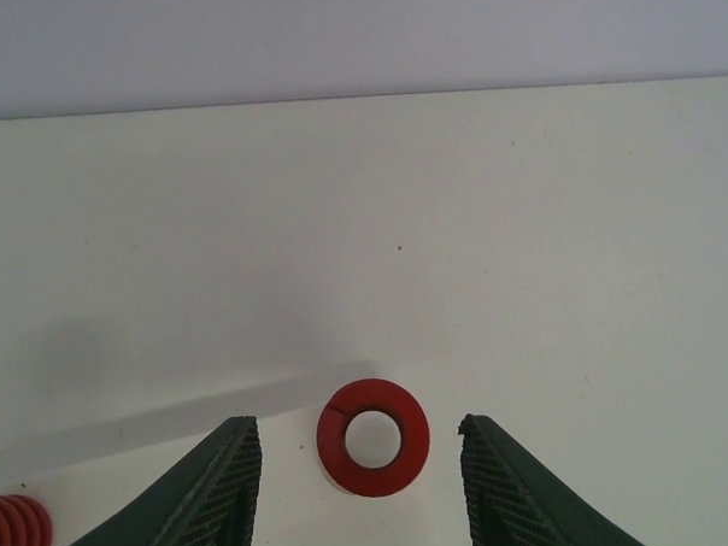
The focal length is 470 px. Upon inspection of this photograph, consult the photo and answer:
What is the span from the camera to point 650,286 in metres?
0.215

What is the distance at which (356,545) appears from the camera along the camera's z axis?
15.5cm

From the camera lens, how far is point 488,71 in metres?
0.251

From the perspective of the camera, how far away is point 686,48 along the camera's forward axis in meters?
0.252

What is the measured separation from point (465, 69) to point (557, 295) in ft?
0.416

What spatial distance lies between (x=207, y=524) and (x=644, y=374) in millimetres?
193

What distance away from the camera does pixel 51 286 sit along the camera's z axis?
19.6cm

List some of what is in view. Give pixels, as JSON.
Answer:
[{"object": "spring", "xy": [411, 440]}]

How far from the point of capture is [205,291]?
0.200m

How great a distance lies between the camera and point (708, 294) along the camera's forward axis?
0.216m

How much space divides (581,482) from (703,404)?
6.5 centimetres

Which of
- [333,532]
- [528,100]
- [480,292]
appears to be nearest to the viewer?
[333,532]

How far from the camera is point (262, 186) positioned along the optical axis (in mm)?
222

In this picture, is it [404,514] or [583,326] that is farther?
[583,326]

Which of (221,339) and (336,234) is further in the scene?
(336,234)

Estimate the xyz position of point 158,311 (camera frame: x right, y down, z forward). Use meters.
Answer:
(-0.086, 0.016, 0.195)

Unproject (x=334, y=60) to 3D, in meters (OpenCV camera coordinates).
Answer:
(-0.015, -0.104, 0.232)

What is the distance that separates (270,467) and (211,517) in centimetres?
10.1
